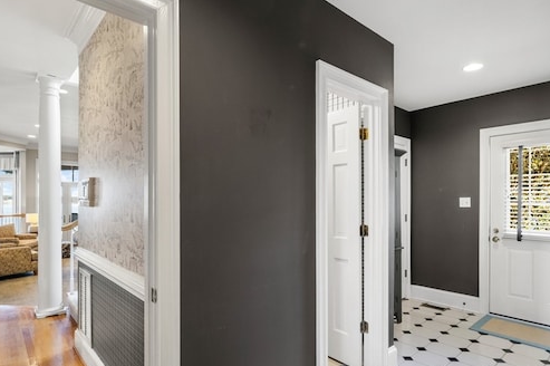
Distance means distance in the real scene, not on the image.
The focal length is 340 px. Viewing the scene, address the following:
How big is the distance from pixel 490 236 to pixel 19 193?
35.2ft

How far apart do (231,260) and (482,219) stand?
356 centimetres

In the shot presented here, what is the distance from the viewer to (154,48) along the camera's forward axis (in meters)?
1.44

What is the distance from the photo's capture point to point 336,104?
2.99m

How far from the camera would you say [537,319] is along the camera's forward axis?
140 inches

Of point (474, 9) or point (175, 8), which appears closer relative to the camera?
point (175, 8)

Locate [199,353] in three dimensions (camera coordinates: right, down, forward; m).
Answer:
(-0.35, 0.78, 1.50)

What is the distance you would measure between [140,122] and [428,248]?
399cm

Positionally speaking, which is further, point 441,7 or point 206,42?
point 441,7

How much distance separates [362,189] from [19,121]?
6.67m

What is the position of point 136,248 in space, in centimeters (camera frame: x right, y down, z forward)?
(-79, 38, 191)

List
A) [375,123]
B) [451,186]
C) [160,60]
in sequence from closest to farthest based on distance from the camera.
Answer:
[160,60] → [375,123] → [451,186]

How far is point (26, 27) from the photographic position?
8.69 ft

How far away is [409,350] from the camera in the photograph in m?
2.95

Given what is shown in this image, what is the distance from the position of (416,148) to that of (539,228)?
5.55ft

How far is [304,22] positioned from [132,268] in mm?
1792

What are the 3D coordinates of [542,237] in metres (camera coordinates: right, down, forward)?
(2.89, 0.59, 3.59)

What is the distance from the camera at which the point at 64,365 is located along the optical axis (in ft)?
8.66

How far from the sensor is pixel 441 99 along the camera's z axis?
4239mm

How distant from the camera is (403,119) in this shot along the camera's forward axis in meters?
4.65

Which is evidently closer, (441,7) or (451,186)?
(441,7)

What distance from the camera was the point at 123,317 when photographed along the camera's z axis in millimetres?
1998

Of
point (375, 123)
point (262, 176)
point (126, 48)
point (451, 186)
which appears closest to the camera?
point (262, 176)
